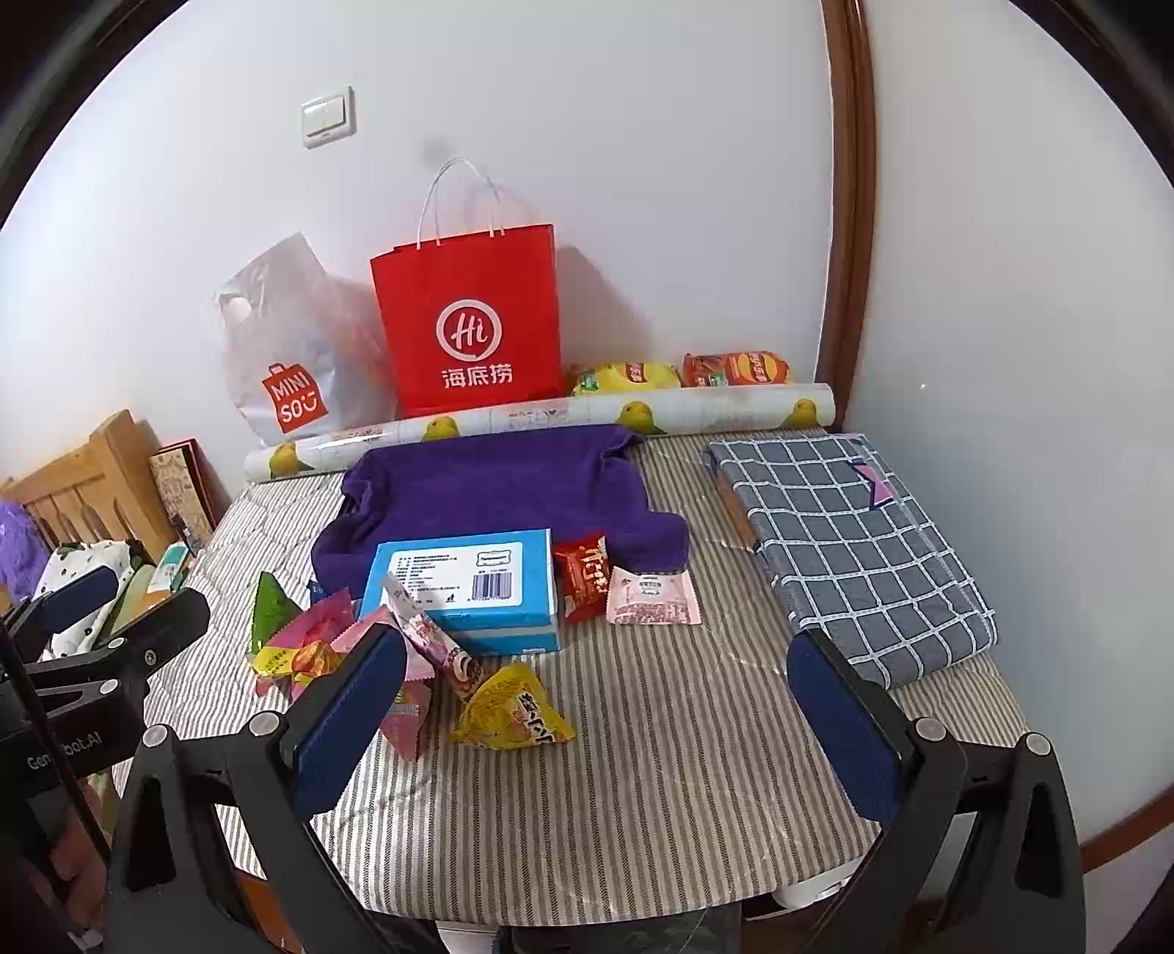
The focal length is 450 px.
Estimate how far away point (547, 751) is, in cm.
28.1
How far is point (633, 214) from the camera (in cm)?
56.1
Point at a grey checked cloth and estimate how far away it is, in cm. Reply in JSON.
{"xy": [858, 564], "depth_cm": 37.4}
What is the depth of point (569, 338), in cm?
67.2
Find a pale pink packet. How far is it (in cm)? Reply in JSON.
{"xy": [637, 597], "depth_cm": 36.9}
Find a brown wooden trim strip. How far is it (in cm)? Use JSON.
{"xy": [858, 263], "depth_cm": 56.9}
